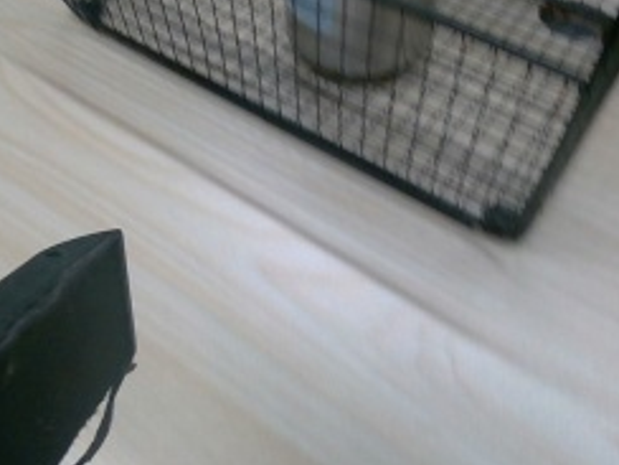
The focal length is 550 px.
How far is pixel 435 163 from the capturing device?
28.6 cm

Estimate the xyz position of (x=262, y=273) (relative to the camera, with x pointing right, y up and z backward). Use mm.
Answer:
(-21, -18, -254)

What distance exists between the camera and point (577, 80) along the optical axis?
179mm

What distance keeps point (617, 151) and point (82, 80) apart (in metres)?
0.312

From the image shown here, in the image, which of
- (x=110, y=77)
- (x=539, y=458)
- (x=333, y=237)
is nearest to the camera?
(x=539, y=458)

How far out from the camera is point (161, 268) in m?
0.258

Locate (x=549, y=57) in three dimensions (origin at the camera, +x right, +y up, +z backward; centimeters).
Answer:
(15.3, 11.2, -33.8)

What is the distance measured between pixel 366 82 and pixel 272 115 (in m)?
0.062

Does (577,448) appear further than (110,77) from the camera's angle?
No

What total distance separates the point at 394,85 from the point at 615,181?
5.26 inches

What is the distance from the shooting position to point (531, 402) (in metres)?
0.216

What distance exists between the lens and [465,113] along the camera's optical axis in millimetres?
308

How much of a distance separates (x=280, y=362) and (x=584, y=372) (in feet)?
0.414

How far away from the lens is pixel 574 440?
0.679 ft

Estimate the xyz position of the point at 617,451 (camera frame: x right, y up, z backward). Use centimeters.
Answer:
(11.8, -8.3, -20.4)

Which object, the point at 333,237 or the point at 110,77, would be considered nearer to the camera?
the point at 333,237

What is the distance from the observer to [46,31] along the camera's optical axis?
0.361 meters

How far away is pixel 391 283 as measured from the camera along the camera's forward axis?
24.9 cm

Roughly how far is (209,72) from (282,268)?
0.144 meters

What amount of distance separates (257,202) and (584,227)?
6.42 inches

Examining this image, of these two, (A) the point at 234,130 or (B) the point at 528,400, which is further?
(A) the point at 234,130

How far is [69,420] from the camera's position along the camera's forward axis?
7.3cm

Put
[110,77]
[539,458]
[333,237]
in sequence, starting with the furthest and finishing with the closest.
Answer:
1. [110,77]
2. [333,237]
3. [539,458]
